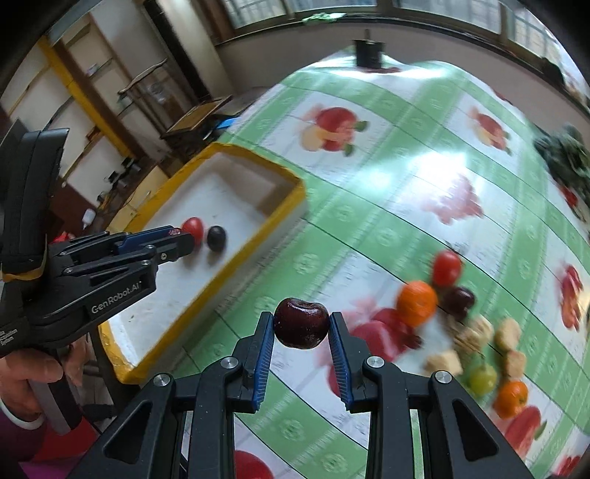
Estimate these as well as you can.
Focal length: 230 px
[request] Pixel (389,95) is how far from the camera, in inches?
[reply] roughly 10.2 inches
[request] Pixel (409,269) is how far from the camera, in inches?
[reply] roughly 7.6 inches
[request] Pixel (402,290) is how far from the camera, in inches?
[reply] roughly 6.5 inches
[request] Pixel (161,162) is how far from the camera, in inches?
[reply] roughly 67.7 inches
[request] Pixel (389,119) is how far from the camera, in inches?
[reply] roughly 10.2 inches
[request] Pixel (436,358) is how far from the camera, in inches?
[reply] roughly 5.5 inches
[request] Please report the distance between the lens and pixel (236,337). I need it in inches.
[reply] roughly 8.1 inches
